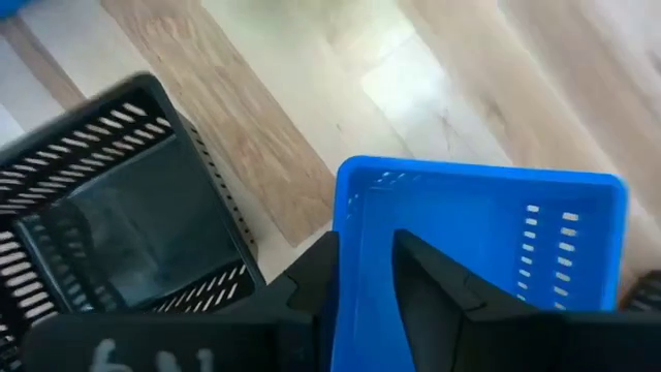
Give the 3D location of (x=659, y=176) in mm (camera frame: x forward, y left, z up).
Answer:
(194, -192, 7)

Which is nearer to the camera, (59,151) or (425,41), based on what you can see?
(59,151)

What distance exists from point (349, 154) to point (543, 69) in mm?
124

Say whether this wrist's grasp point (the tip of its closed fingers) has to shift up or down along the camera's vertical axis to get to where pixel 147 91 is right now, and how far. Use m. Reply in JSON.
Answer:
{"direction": "up", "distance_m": 0.063}

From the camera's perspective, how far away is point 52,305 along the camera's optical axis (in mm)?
210

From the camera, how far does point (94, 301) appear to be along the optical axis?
0.21 m

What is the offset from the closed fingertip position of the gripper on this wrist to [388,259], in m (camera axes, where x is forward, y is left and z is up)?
(0.092, -0.023, -0.025)

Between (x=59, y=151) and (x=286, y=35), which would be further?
(x=286, y=35)

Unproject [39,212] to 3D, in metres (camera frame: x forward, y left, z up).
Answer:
(0.210, 0.187, -0.016)

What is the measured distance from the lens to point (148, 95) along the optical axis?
15.4cm

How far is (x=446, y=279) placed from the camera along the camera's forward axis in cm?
7.0

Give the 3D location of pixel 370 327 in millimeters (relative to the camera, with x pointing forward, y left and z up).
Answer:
(204, -23, -86)

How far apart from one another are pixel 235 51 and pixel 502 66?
15.9 cm

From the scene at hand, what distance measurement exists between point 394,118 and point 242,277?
132mm

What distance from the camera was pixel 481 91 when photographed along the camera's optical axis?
19.5 centimetres

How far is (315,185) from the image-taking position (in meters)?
0.20

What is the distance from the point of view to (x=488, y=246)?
0.20 meters

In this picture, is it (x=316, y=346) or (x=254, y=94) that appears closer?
(x=316, y=346)

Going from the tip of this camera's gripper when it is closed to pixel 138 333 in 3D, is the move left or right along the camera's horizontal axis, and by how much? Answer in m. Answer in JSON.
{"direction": "left", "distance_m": 0.031}

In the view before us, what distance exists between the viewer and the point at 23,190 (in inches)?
7.20

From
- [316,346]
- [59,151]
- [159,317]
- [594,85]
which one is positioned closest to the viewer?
[159,317]

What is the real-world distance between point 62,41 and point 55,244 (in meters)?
0.13

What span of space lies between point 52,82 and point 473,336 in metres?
0.27

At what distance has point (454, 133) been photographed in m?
0.20

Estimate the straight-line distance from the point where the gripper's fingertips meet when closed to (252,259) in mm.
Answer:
69

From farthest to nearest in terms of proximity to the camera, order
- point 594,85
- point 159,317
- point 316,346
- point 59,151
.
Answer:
point 594,85
point 59,151
point 316,346
point 159,317

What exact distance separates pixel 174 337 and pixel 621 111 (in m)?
0.25
